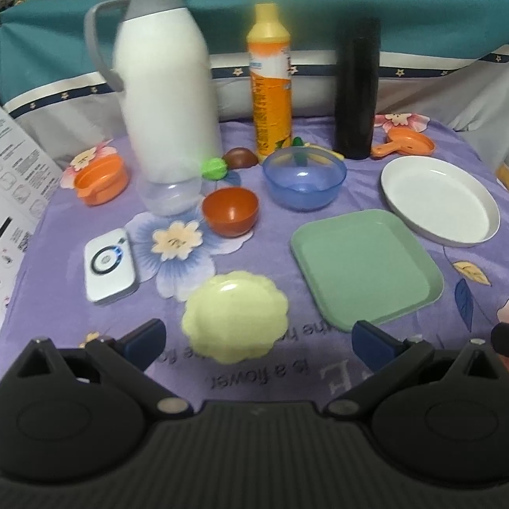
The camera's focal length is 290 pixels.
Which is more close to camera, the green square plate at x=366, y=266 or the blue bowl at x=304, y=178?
green square plate
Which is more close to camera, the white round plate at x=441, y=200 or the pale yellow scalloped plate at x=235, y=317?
pale yellow scalloped plate
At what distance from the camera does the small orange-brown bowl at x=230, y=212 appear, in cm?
33.3
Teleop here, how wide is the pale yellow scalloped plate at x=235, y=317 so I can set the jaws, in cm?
9.8
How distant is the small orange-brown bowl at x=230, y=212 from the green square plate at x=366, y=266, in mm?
163
